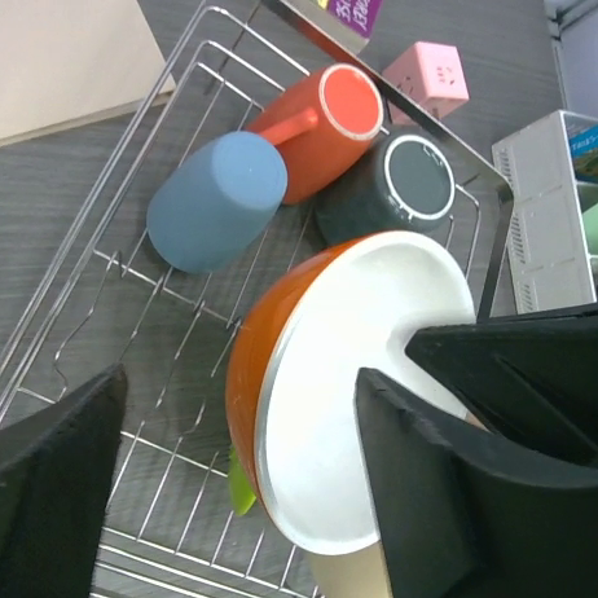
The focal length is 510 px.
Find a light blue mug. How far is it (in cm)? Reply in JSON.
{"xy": [220, 199], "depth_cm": 30.2}
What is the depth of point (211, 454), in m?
0.404
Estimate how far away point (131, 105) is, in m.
0.413
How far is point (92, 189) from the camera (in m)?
0.396
